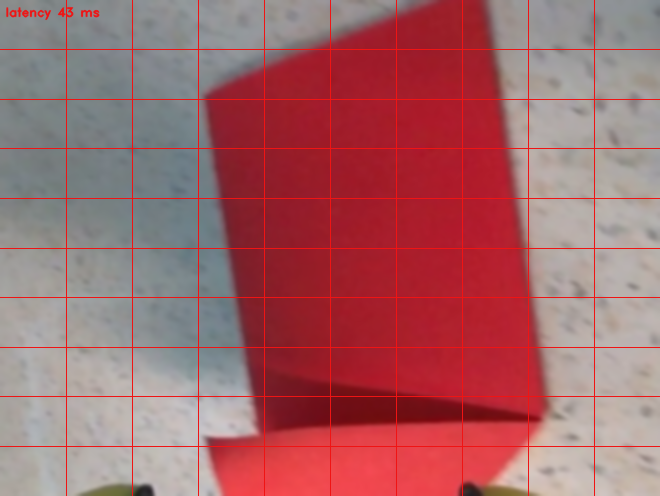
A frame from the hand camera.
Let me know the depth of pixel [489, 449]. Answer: around 6.6 inches
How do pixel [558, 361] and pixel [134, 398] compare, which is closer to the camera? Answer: pixel [558, 361]
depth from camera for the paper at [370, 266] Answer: around 7.3 inches
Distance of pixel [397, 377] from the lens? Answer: around 7.2 inches
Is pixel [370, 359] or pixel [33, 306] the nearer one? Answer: pixel [370, 359]
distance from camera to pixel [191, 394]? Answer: around 9.7 inches
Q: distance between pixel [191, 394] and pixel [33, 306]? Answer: around 4.7 inches
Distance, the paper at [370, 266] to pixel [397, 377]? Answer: around 1.2 inches
